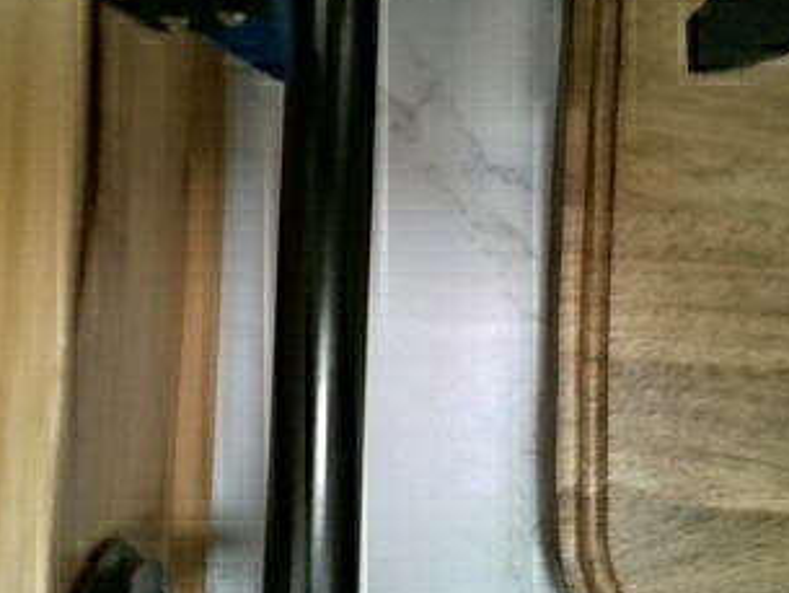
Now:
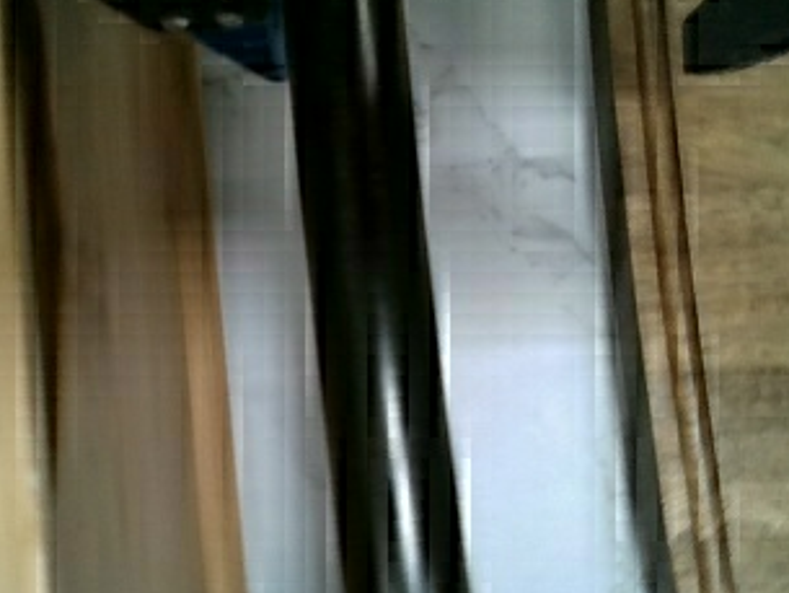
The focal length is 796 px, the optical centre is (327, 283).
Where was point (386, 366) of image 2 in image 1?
[326, 303]
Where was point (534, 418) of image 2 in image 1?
[468, 381]
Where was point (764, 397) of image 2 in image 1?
[656, 386]
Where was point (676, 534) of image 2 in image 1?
[563, 487]
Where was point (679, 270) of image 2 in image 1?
[599, 273]
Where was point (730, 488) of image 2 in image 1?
[616, 456]
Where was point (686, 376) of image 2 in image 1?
[593, 360]
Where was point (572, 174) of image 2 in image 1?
[530, 184]
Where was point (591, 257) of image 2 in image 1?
[534, 255]
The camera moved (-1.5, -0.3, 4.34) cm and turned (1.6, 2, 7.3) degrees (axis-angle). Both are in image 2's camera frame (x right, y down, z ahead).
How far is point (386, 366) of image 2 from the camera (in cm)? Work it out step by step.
Match in image 1: (326, 303)
Lens distortion: small
With the camera's turn undone = (326, 303) rotated by (-1.6, -2, -7.3) degrees = (302, 327)
Shift in x = 302 - 386 = -84 px
Pixels from centre = 302 - 327 = -25 px
Depth = (focal length × move right - pixels from centre × move ahead) / shift = (796 × (-1.5) - (-25) × 4.34) / (-84) = (-1194 - (-108.5)) / (-84) = -1085.5 / (-84) = 12.9 cm
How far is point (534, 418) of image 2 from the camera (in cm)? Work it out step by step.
Match in image 1: (468, 381)
Lens distortion: small
With the camera's turn undone = (468, 381) rotated by (-1.6, -2, -7.3) degrees = (453, 386)
Shift in x = 453 - 534 = -81 px
Pixels from centre = 453 - 327 = 126 px
Depth = (focal length × move right - pixels from centre × move ahead) / shift = (796 × (-1.5) - 126 × 4.34) / (-81) = (-1194 - 546.84) / (-81) = -1740.84 / (-81) = 21.5 cm
